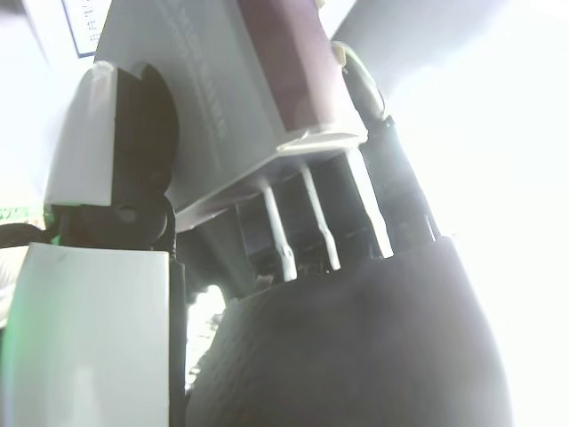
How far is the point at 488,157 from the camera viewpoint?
1.272 feet

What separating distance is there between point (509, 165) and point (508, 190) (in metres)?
0.037

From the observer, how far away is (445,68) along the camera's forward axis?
35.5 centimetres

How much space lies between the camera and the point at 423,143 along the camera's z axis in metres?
0.438

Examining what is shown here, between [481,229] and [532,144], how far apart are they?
14.6 cm

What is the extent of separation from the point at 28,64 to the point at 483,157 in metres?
0.465

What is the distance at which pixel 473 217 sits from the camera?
45.2 cm

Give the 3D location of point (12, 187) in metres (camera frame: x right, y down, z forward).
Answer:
(-0.241, -0.033, 0.236)

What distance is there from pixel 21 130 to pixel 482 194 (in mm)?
518

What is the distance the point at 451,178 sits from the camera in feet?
1.445

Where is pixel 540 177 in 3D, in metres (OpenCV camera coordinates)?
(0.295, -0.062, 0.363)

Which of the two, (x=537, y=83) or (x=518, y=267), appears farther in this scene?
(x=518, y=267)

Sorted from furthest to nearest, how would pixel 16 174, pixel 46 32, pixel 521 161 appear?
pixel 521 161 > pixel 16 174 > pixel 46 32

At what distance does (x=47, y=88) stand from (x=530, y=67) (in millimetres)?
436

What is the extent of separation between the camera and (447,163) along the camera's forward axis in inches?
16.94

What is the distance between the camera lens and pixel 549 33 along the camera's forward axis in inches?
10.84

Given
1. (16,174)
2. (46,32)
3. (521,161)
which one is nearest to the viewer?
(46,32)

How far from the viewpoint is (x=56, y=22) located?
4.95 inches

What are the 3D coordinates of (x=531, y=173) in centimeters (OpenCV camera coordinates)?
(28.6, -6.8, 36.7)

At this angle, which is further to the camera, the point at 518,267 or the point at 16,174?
the point at 518,267

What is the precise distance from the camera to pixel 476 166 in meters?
0.406

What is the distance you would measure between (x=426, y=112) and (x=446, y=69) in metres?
0.061

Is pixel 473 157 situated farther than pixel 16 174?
Yes
